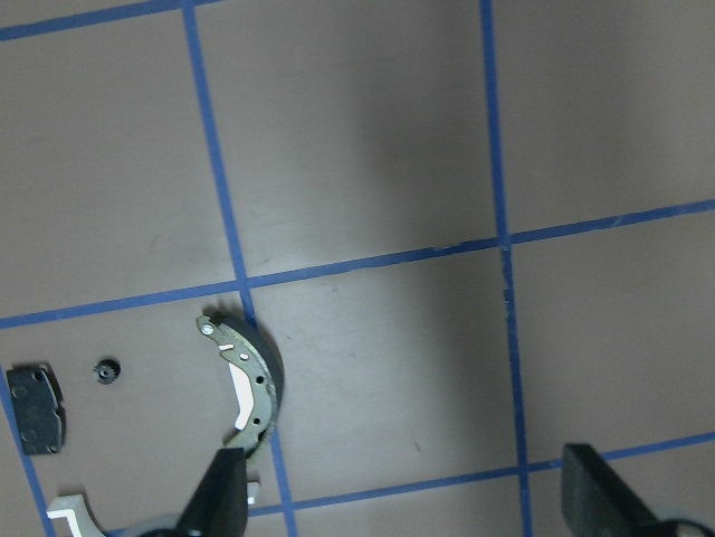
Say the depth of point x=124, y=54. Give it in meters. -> I'd estimate 0.423 m.
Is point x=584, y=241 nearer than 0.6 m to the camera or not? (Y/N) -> Y
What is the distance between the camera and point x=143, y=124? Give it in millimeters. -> The depth is 437 mm.
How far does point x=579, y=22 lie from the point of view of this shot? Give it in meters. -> About 0.431 m from the camera.
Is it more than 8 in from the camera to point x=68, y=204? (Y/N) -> Y
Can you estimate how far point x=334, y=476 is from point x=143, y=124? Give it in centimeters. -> Roughly 37.5 cm.
